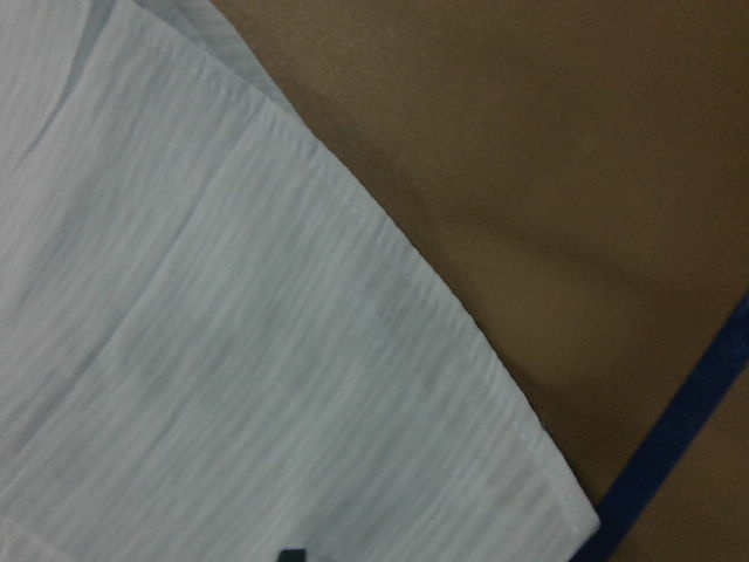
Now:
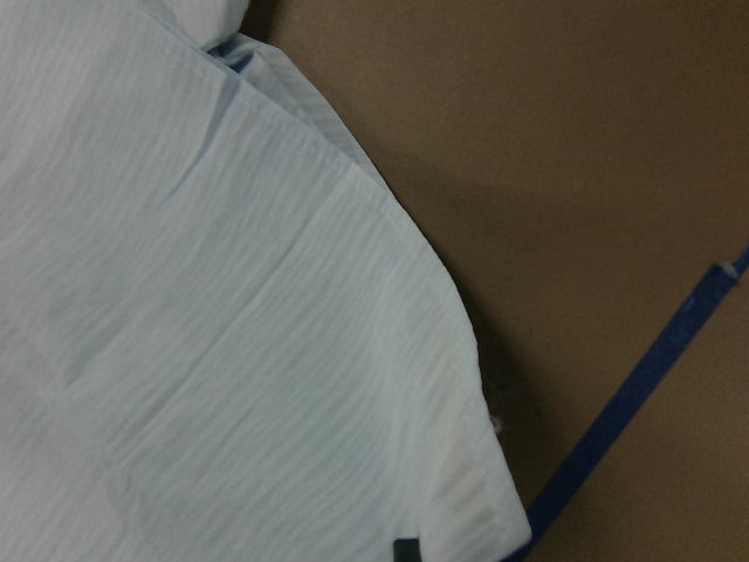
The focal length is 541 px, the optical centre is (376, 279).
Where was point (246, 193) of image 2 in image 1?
[126, 144]
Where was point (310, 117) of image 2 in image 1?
[210, 38]
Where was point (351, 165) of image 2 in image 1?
[265, 103]
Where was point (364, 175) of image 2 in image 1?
[283, 112]
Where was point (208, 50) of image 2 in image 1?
out of view
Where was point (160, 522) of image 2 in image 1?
out of view
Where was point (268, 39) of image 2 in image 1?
out of view
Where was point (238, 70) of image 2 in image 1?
out of view
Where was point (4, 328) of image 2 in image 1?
out of view
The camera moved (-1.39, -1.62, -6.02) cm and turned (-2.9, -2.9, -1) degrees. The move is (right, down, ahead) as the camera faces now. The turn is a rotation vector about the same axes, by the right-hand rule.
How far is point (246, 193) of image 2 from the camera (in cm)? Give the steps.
Same point in image 1: (126, 144)
Lens distortion: small
Without the rotation = (126, 144) rotated by (2.9, 2.9, 1) degrees = (158, 114)
Shift in x = 158 - 246 = -88 px
Pixels from centre = 158 - 376 = -218 px
Depth = (focal length * move right - pixels from centre * move ahead) / shift = (541 * (-1.39) - (-218) * (-6.02)) / (-88) = (-751.99 - 1312.36) / (-88) = -2064.35 / (-88) = 23.5 cm
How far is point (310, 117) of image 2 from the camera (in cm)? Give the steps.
Same point in image 1: (210, 38)
Lens distortion: small
Without the rotation = (210, 38) rotated by (2.9, 2.9, 1) degrees = (240, 5)
Shift in y = 5 - 117 = -112 px
Pixels from centre = 5 - 279 = -274 px
Depth = (focal length * move down - pixels from centre * move ahead) / shift = (541 * (-1.62) - (-274) * (-6.02)) / (-112) = (-876.42 - 1649.48) / (-112) = -2525.9 / (-112) = 22.6 cm
